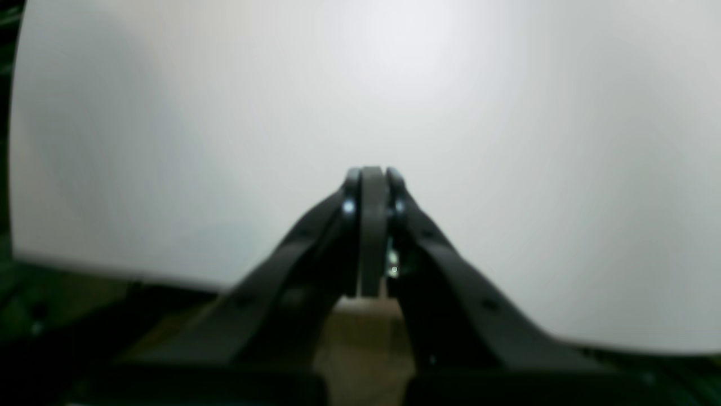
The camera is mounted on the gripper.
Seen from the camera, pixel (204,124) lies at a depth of 8.0 in.
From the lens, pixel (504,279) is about 6.7 in away.
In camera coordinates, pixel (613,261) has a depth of 6.2 in.
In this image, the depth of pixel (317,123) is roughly 7.3 in.
